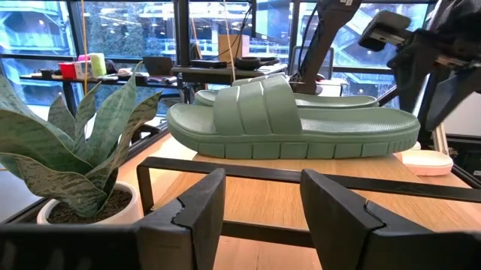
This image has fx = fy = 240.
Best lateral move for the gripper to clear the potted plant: right.
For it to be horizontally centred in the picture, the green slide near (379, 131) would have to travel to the left.
